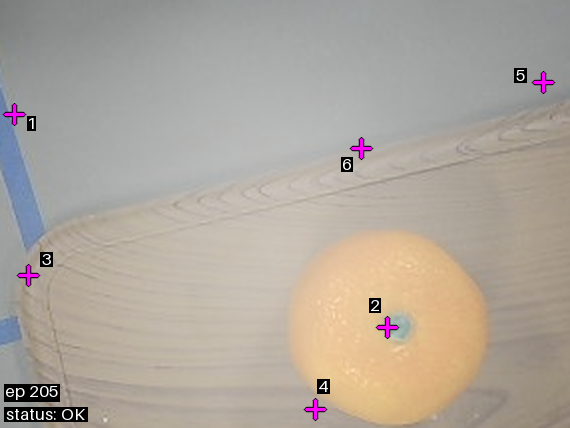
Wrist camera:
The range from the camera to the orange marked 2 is 320 millimetres.
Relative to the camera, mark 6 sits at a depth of 387 millimetres.
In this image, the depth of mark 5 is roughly 394 millimetres.
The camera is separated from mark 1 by 379 millimetres.
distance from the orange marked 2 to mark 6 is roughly 94 millimetres
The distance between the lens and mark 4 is 369 millimetres.
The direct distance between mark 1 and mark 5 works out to 219 millimetres.
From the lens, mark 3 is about 366 millimetres away.
